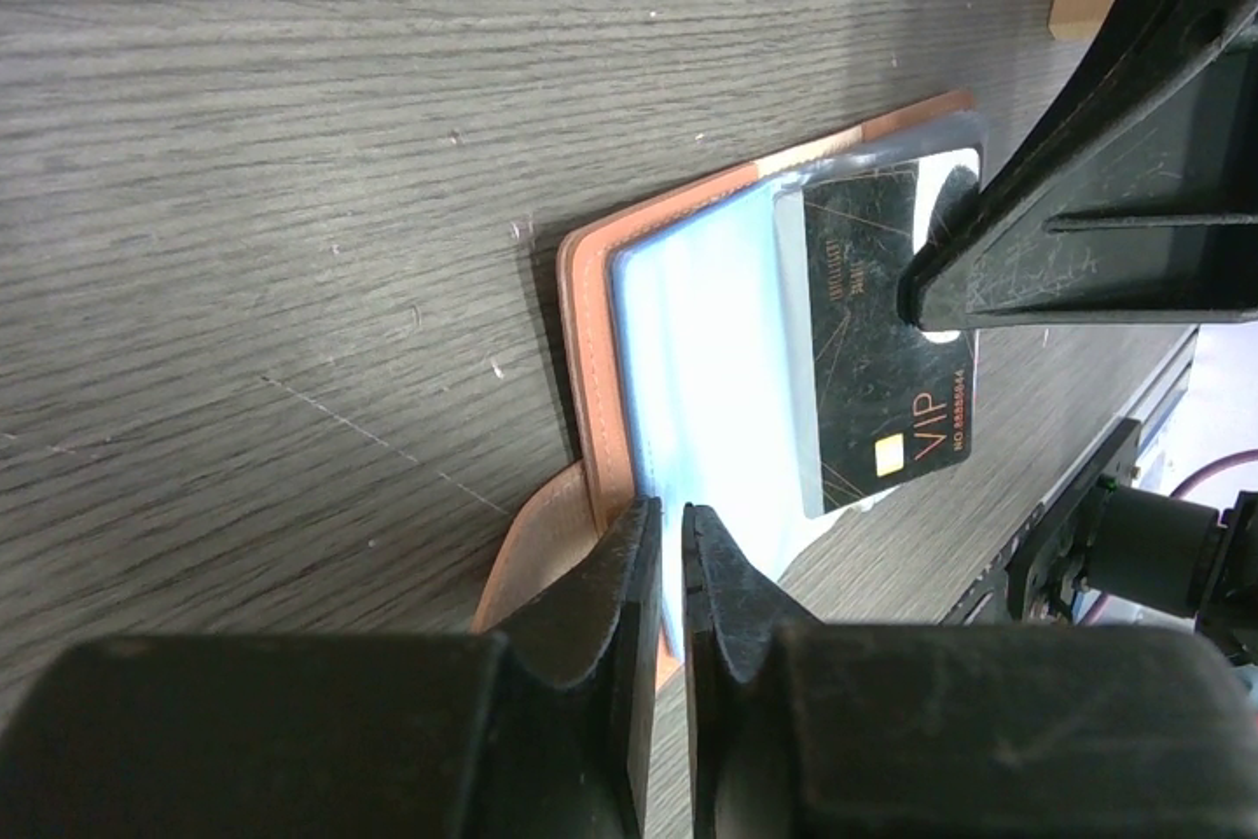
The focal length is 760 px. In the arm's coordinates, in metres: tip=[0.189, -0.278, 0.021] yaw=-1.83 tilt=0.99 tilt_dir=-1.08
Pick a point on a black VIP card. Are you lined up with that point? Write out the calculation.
Black VIP card: pixel (893, 374)
Going straight down, the gripper lands at: (633, 503)
Offset right in the picture ≈ 0.075 m
Offset up in the picture ≈ 0.018 m
Picture right, in the arm's axes = (cos(yaw), sin(yaw)) = (cos(-1.83), sin(-1.83)) = (-0.256, -0.967)
Picture up, in the arm's axes = (-sin(yaw), cos(yaw)) = (0.967, -0.256)
Move = offset right × picture right + offset up × picture up = 0.075 × (-0.256, -0.967) + 0.018 × (0.967, -0.256) = (-0.002, -0.077) m
New position = tip + move = (0.189, -0.278) + (-0.002, -0.077) = (0.187, -0.355) m
Length of the move = √((-0.002)² + (-0.077)²) = 0.077 m
Lined up (within 0.02 m)? 0.077 ≥ 0.02, so no
